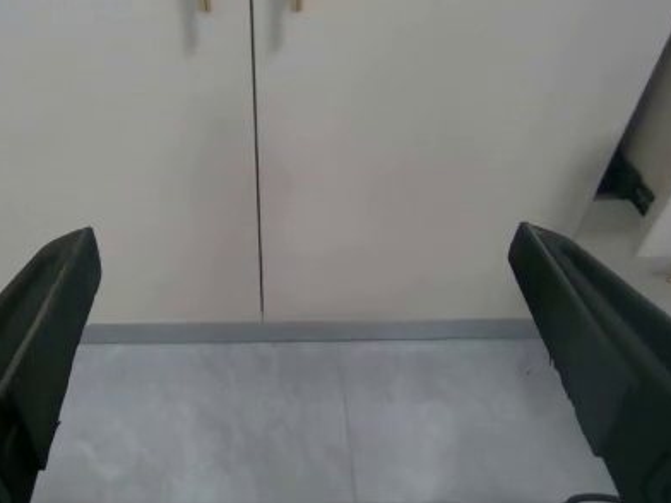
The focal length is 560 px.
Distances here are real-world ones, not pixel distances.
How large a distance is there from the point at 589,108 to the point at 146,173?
511 mm

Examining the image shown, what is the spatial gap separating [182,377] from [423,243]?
0.452 m

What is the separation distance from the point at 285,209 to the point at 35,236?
32.7cm

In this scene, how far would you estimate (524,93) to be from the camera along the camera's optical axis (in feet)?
2.083

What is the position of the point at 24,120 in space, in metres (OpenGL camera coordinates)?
(-0.339, 0.144, -0.574)

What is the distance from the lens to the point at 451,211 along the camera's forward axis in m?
0.741

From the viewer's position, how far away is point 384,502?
790mm

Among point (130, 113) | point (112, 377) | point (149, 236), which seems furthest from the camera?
point (112, 377)

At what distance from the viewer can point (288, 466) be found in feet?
2.675

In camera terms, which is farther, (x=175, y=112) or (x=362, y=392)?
(x=362, y=392)

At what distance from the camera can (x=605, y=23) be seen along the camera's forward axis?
23.27 inches

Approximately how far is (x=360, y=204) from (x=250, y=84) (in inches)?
8.38

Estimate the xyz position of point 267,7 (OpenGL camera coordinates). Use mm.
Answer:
(-66, 235, -538)

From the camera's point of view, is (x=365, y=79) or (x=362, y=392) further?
(x=362, y=392)

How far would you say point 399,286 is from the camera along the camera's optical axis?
83.5 cm

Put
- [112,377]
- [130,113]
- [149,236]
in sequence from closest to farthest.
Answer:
[130,113]
[149,236]
[112,377]

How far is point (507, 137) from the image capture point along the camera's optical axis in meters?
0.672

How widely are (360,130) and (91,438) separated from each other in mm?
610

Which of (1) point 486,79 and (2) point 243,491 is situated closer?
(1) point 486,79

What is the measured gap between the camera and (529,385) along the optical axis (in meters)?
0.946

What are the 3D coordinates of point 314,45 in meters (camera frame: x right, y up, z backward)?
(-0.022, 0.208, -0.568)

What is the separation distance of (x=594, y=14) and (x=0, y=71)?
0.600 m

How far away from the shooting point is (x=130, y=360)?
914 mm
